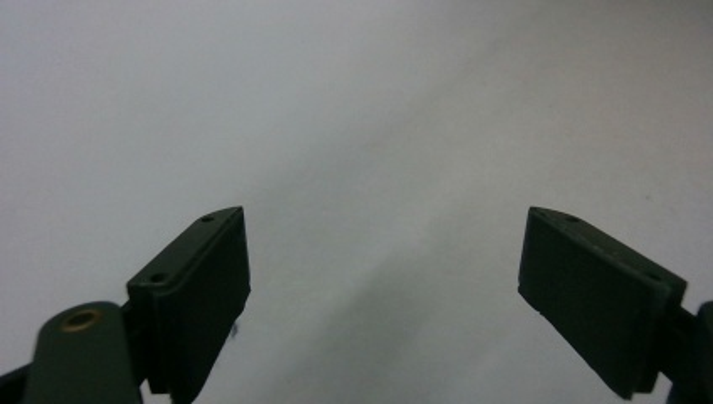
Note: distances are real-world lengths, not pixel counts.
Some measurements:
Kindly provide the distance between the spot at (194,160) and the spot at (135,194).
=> 3.3cm
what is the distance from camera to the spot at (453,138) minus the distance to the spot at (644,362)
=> 11.0cm
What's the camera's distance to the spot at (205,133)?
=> 19.3cm
